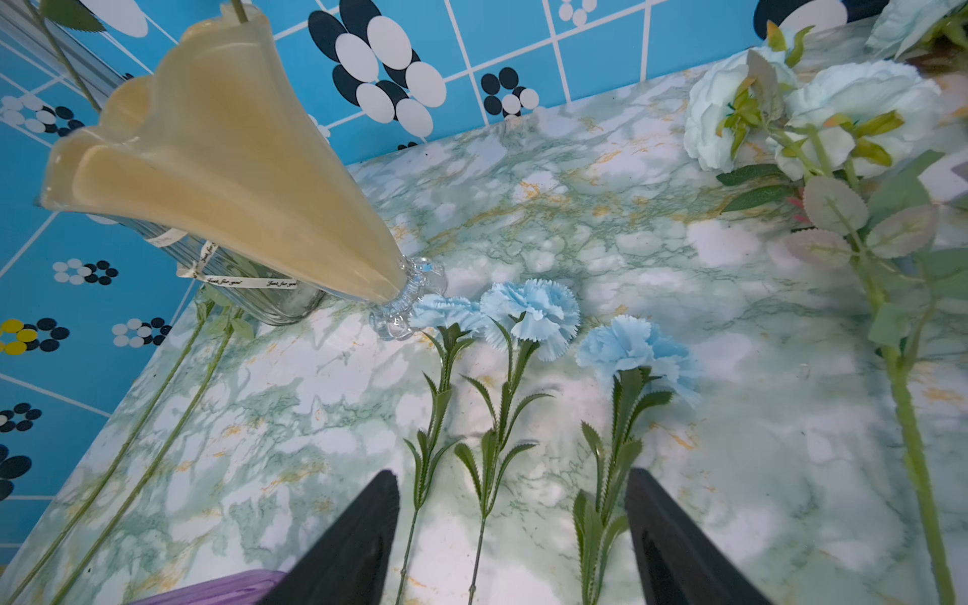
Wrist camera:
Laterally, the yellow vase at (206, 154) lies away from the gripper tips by 0.151 metres to the left.
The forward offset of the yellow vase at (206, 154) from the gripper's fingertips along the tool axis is 0.118 metres.
